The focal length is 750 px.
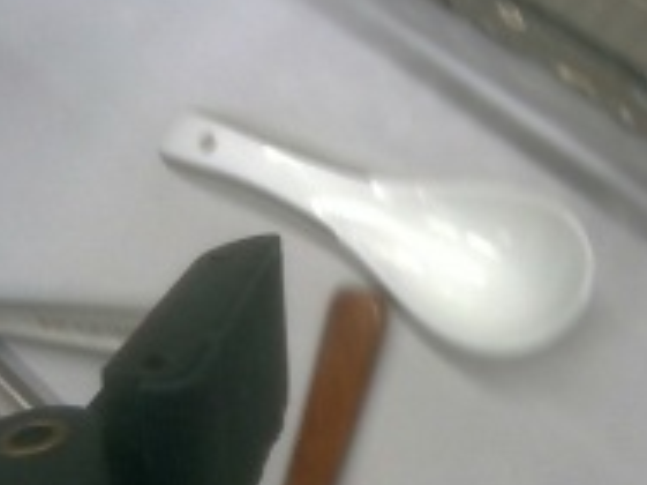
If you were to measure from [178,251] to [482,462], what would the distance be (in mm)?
105

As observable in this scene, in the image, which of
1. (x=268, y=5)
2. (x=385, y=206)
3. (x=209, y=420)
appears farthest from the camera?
(x=268, y=5)

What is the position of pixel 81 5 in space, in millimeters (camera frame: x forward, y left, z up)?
(263, 80, 79)

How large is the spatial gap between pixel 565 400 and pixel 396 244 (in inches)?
2.34

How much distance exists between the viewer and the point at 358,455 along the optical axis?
0.643 feet

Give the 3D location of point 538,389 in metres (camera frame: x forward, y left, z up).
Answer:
(0.187, -0.055, -0.038)

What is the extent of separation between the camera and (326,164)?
8.72 inches

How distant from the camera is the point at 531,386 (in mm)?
188

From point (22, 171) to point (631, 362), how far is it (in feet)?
0.628

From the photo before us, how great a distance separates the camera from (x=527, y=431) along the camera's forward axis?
18.5 centimetres

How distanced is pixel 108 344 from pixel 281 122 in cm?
8.0

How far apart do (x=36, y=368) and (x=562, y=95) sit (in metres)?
0.169

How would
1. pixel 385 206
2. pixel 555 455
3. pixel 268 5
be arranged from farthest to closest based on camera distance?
pixel 268 5, pixel 385 206, pixel 555 455

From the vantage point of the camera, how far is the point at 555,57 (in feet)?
0.648

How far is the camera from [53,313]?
0.226m

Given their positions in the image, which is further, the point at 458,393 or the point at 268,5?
the point at 268,5

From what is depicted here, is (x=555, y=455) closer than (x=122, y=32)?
Yes

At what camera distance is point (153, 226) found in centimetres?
23.1

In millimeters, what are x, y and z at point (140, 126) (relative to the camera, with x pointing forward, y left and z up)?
(243, 56, 36)

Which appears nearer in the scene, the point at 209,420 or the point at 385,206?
the point at 209,420

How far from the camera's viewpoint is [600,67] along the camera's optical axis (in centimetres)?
18.4

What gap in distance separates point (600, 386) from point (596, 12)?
9.1 centimetres

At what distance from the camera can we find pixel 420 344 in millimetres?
199
